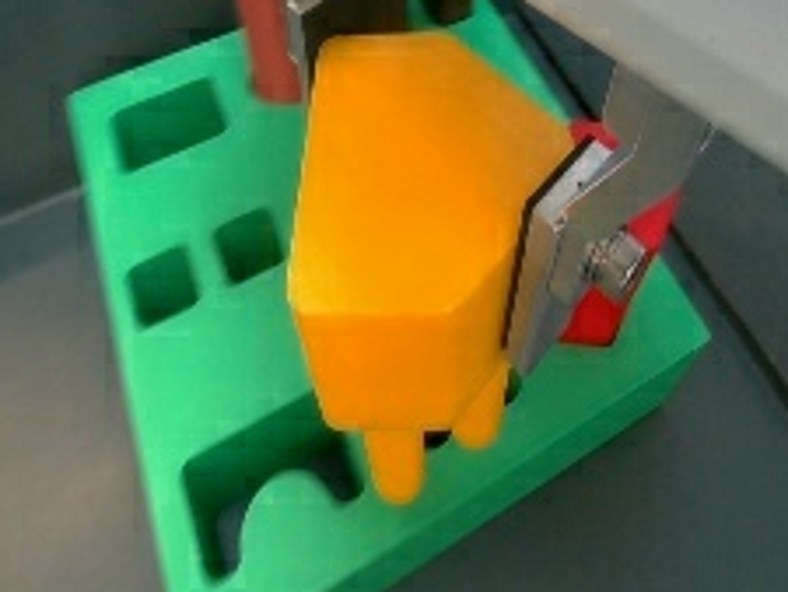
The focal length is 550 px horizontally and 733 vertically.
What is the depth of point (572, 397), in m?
0.222
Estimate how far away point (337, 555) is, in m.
0.194
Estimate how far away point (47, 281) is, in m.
0.293
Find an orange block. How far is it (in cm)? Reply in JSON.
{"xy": [425, 159], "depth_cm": 12.1}
